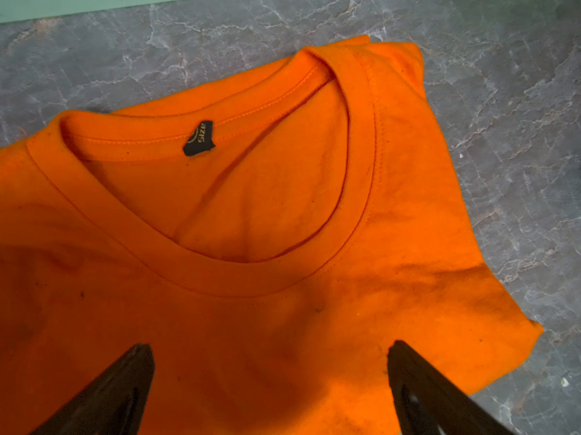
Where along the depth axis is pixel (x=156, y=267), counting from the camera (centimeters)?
12.2 centimeters
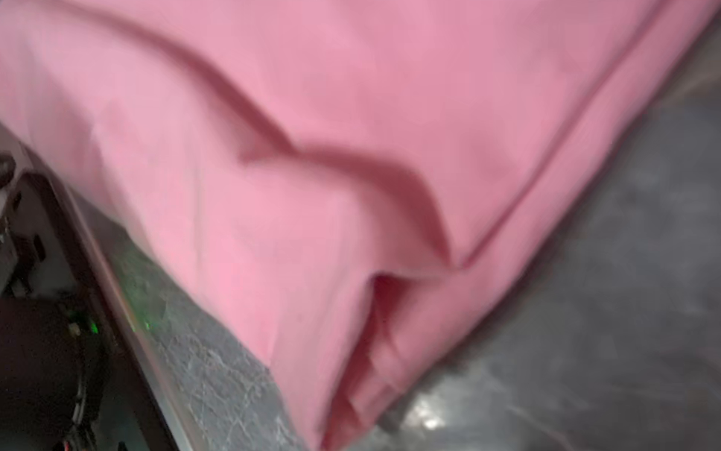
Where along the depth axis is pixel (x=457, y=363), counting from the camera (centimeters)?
12.6 centimeters
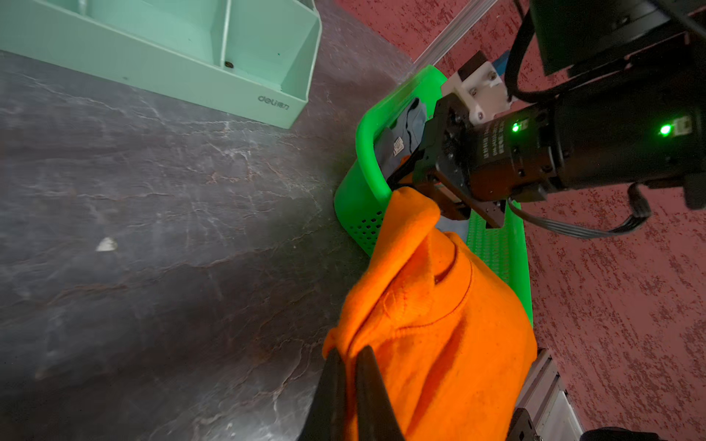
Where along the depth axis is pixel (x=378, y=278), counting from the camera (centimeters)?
9.9 centimeters
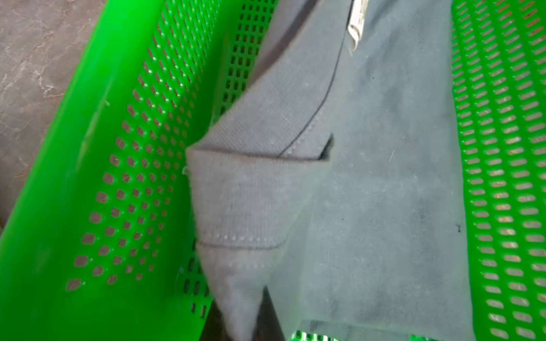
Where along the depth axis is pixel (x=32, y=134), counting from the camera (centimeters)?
16.6 centimeters
